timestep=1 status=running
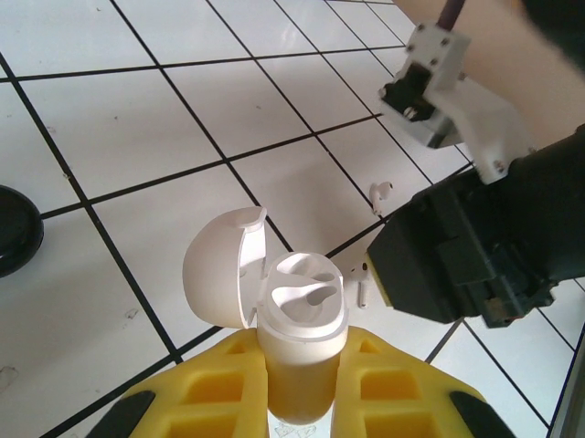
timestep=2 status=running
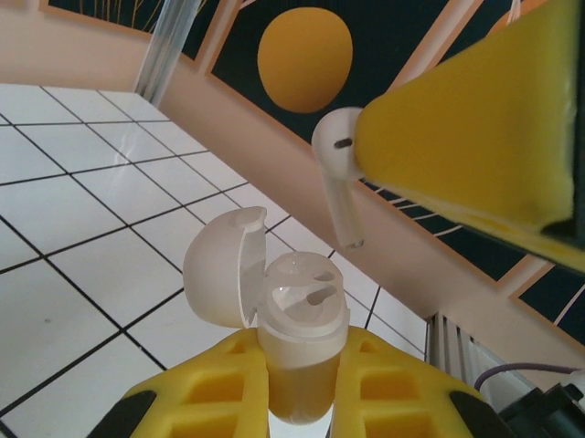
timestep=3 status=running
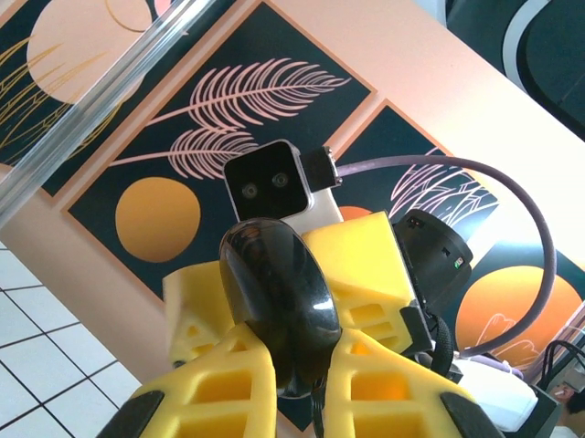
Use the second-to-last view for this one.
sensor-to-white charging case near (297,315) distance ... 3.1 in
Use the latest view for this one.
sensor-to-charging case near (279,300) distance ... 3.2 in
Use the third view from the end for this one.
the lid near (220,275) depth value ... 2.9 in
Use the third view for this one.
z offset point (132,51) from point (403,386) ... 26.4 in
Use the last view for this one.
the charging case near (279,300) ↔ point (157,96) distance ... 31.1 in
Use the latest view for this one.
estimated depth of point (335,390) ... 2.6 in
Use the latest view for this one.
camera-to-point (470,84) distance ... 30.1 in
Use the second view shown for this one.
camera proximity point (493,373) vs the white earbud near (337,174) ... The white earbud near (337,174)
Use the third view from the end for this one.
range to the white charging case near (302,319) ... 3.1 in
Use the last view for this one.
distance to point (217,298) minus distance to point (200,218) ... -24.4 in
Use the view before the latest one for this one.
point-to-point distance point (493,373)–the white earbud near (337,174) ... 17.2 in
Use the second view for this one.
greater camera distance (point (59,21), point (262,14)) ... Point (262,14)
